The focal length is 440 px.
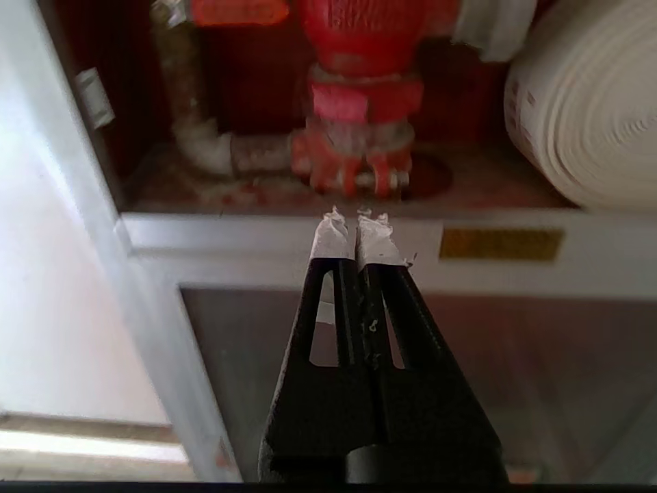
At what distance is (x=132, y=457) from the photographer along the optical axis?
1084mm

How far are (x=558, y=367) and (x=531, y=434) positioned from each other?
0.137m

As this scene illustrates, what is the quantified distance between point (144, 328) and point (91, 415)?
767mm

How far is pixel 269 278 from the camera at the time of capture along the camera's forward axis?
0.394m

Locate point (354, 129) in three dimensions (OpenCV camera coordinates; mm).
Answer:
(20, -94, 356)

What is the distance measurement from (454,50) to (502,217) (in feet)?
0.574

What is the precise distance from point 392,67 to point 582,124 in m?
0.148

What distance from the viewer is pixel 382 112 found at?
0.342 meters

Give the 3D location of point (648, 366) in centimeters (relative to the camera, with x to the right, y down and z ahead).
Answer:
(31.7, 11.9, 44.2)

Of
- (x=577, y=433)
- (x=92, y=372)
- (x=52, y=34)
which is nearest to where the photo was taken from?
(x=52, y=34)

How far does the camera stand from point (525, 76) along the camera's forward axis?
0.351 meters

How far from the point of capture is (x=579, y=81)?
0.314 m

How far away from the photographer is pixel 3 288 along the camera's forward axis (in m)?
0.757

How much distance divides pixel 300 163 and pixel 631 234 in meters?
0.272

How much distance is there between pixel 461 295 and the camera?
39.5 cm

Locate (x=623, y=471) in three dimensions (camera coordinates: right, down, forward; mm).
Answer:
(385, 294, 581)

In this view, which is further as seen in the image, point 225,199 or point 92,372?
point 92,372

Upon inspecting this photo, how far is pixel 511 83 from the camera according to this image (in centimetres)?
38.7

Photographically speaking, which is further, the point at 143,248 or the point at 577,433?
the point at 577,433

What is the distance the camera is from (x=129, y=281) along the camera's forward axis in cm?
40.9

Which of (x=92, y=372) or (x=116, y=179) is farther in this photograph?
(x=92, y=372)

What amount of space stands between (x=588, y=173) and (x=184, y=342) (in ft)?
1.338

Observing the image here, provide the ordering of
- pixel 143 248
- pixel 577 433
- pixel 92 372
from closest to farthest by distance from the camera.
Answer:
pixel 143 248
pixel 577 433
pixel 92 372
